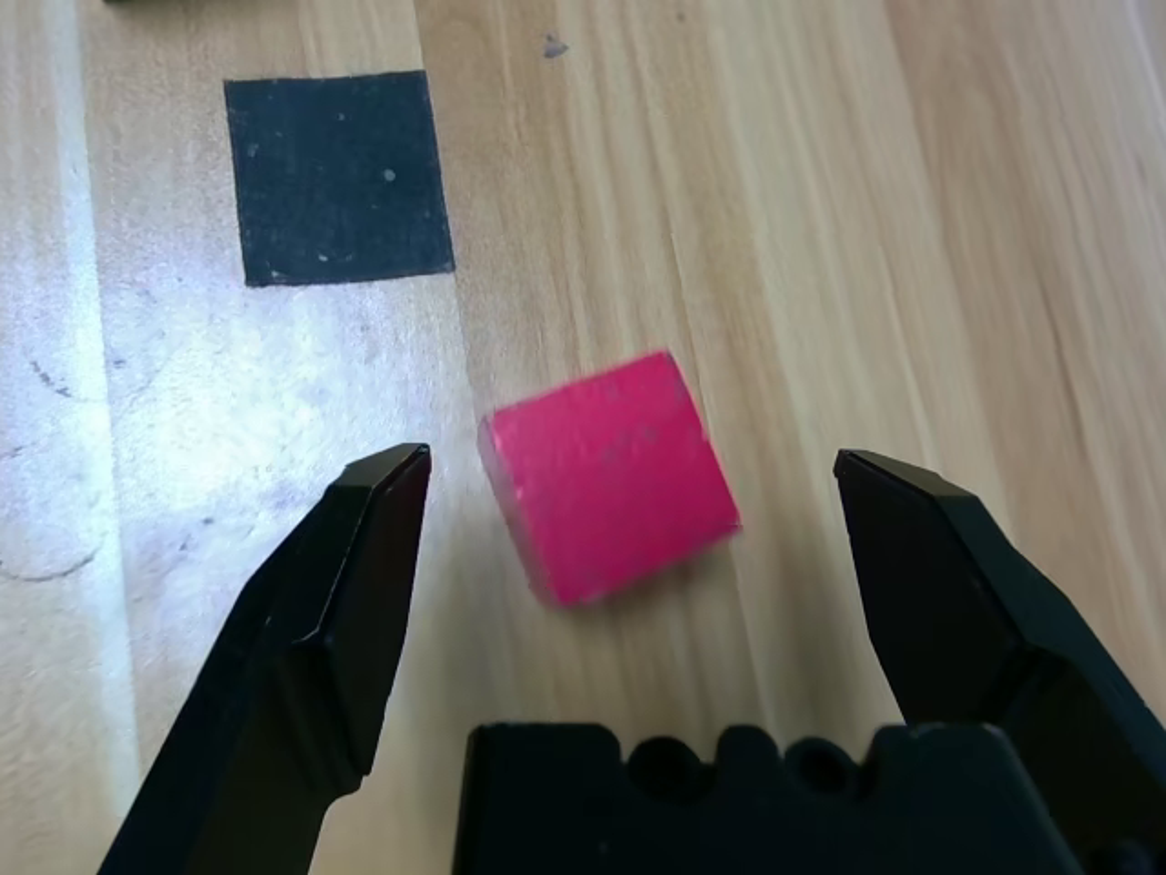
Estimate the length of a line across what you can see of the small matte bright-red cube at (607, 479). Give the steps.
Physical size ≈ 4.0 cm
Edge pixels: (568, 382), (647, 578)
Size in the image = √((647 − 568)² + (578 − 382)²) = 211 px
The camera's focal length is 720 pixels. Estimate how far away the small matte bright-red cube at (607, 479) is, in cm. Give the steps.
Depth = focal length × physical size ÷ size in the image = 720 × 4.0 ÷ 211 = 13.6 cm
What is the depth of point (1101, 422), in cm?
20.0
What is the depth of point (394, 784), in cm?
15.6
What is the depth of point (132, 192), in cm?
16.9
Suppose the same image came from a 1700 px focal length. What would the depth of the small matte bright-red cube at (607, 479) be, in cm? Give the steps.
Depth = focal length × physical size ÷ size in the image = 1700 × 4.0 ÷ 211 = 32.2 cm
